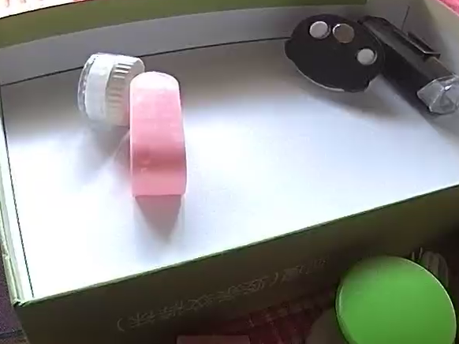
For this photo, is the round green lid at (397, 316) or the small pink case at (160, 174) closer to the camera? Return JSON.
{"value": "round green lid"}

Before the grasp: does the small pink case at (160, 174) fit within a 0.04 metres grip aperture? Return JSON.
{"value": true}

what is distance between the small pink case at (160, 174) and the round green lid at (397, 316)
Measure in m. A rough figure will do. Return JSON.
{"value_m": 0.08}

